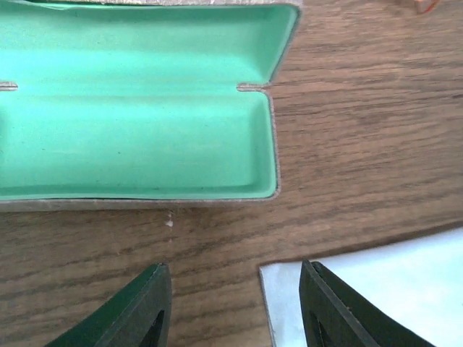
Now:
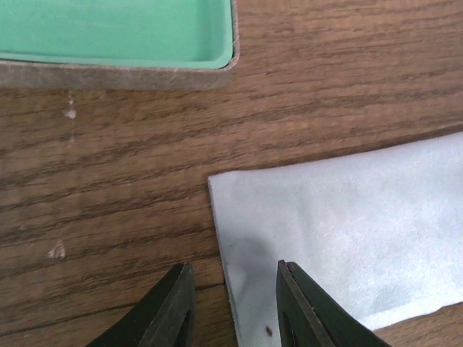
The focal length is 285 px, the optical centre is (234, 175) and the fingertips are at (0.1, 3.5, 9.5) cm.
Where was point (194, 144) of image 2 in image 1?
[249, 243]
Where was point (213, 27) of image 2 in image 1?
[262, 164]
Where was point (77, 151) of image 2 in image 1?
[173, 249]
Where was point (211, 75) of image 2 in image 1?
[262, 201]
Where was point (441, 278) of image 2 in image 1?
out of view
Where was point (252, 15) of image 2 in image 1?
[288, 147]
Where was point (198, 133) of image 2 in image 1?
[252, 235]
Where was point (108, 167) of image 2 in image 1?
[192, 260]
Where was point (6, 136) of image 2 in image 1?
[131, 240]
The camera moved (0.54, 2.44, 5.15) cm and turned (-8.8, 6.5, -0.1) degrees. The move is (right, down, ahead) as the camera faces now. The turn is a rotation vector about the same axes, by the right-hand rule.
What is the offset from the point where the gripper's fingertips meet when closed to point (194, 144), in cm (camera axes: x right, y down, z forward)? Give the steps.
Match in image 1: (249, 243)
Lens distortion: small
Without the rotation = (249, 243) rotated by (8.8, -6.5, 0.1) degrees = (217, 198)
Shift in y = 198 - 144 = 54 px
Pixels from centre = 198 - 175 = 23 px
Depth = (focal length * move down - pixels from centre * move ahead) / shift = (285 * 2.44 - 23 * 5.15) / 54 = (695.4 - 118.45) / 54 = 576.95 / 54 = 10.7 cm
Right of the camera = (x - centre x) * depth / focal length = (194 - 234) * 10.7 / 285 = -1.5 cm
Down from the camera = (y - centre y) * depth / focal length = (144 - 175) * 10.7 / 285 = -1.2 cm
From the fingertips = (right, down, depth) - fingertips = (-1.5, -1.2, 10.7) - (0.1, 3.5, 9.5) = (-1.6, -4.7, 1.2) cm
Between the fingers? no
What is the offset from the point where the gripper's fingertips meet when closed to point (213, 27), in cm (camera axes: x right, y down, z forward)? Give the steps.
Match in image 1: (262, 164)
Lens distortion: small
Without the rotation = (262, 164) rotated by (8.8, -6.5, 0.1) degrees = (230, 120)
Shift in y = 120 - 27 = 93 px
Pixels from centre = 120 - 175 = -55 px
Depth = (focal length * move down - pixels from centre * move ahead) / shift = (285 * 2.44 - (-55) * 5.15) / 93 = (695.4 - (-283.25)) / 93 = 978.65 / 93 = 10.5 cm
Right of the camera = (x - centre x) * depth / focal length = (213 - 234) * 10.5 / 285 = -0.8 cm
Down from the camera = (y - centre y) * depth / focal length = (27 - 175) * 10.5 / 285 = -5.5 cm
From the fingertips = (right, down, depth) - fingertips = (-0.8, -5.5, 10.5) - (0.1, 3.5, 9.5) = (-0.9, -9.0, 1.0) cm
Between the fingers? no
